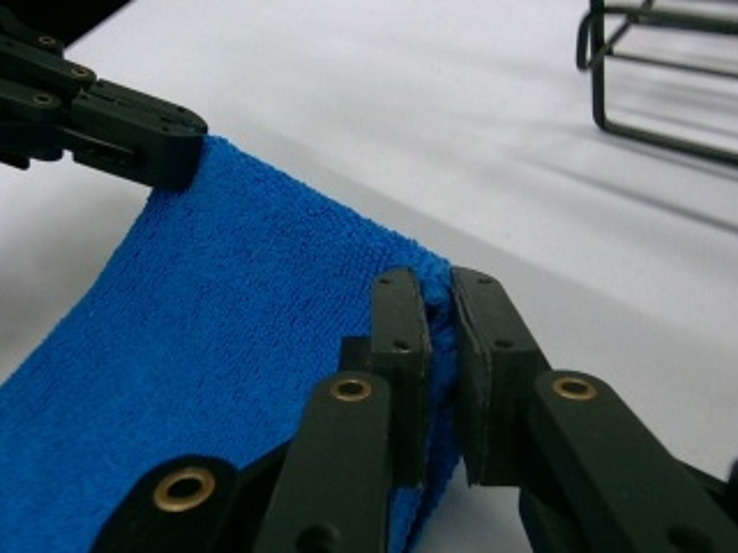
**How far away from the viewer does the towel at (x=234, y=321) sit? Tell me briefly.**
Approximately 16.7 cm.

**Estimate the distance that separates the spot at pixel (x=58, y=521) and the towel at (x=234, y=321). Tell me briefly.**
7.4 cm

**Need to know if the spot at pixel (x=58, y=521) is further from the camera than the spot at pixel (x=476, y=392). Answer yes or no.**
Yes.

**Given the spot at pixel (x=490, y=116) and the spot at pixel (x=709, y=160), return the one closer to the camera. Tell me briefly.**
The spot at pixel (x=709, y=160) is nearer.

